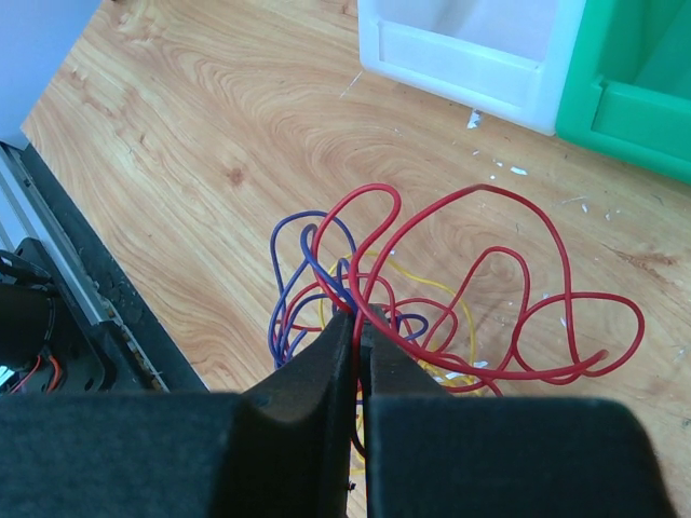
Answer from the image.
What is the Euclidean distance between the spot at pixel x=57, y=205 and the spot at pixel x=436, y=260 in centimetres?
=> 40.7
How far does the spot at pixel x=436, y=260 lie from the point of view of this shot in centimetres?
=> 24.1
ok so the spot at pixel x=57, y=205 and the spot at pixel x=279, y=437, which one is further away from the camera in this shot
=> spot at pixel x=57, y=205
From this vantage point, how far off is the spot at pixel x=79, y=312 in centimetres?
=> 39.0
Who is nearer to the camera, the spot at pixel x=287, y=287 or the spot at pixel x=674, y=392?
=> spot at pixel x=674, y=392
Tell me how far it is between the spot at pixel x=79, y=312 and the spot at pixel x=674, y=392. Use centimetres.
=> 40.7
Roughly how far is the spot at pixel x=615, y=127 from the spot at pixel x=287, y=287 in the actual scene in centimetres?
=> 18.7
